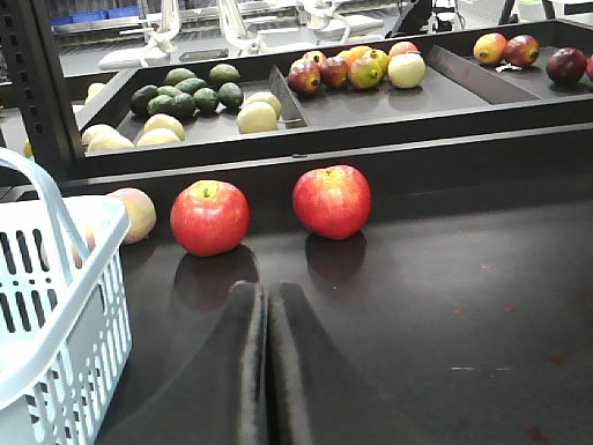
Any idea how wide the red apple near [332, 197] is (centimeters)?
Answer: 9.6 cm.
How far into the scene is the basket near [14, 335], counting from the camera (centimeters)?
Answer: 58.5 cm.
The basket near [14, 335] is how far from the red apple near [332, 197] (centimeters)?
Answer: 37.6 cm.
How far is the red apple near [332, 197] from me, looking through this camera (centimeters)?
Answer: 68.8 cm.
